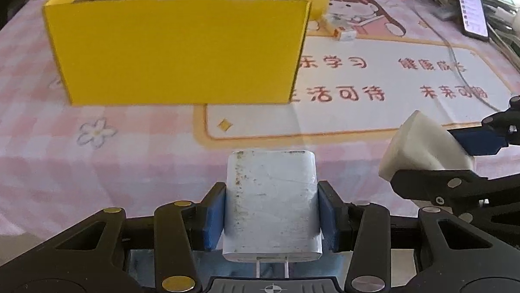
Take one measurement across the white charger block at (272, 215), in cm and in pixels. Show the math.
Physical size ≈ 4.8 cm
Edge pixels: (272, 149), (272, 262)
Apparent size = 262 − 149 = 113 px
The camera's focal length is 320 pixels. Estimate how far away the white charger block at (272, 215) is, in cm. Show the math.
Distance from the camera = focal length × physical size ÷ apparent size = 320 × 4.8 ÷ 113 = 13.6 cm
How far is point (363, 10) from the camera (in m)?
0.557
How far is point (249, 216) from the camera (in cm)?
12.6
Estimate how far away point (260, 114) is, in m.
0.323
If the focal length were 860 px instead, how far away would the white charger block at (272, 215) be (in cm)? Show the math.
Distance from the camera = focal length × physical size ÷ apparent size = 860 × 4.8 ÷ 113 = 36.5 cm
